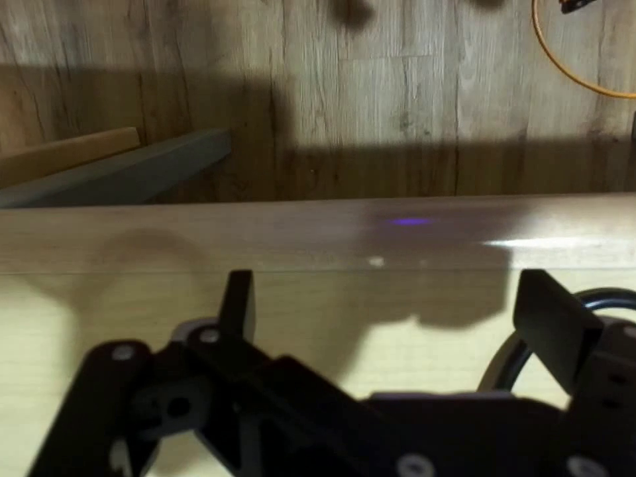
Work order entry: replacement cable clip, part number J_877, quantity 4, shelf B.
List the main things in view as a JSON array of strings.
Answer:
["wood-plank floor", "light wooden surface", "black gripper", "orange cable", "black curved tube or cable", "grey bar", "brown bar"]
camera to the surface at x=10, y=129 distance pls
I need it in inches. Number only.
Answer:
41.4
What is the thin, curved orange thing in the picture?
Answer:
It looks like an orange cable or cord.
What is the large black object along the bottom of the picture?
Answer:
A robot gripper
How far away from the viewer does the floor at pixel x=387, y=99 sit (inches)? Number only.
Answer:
36.5
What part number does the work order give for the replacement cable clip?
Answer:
The part number is J_877.
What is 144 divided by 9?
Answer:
16
